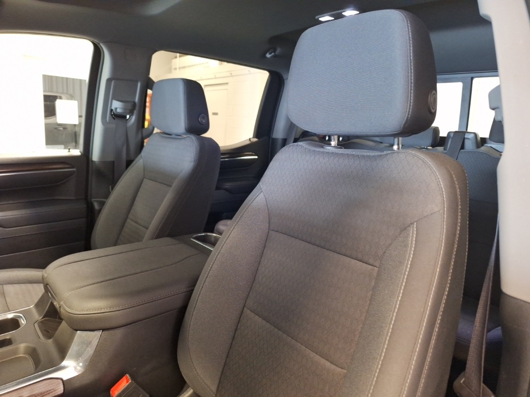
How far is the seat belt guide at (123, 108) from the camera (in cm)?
143.0
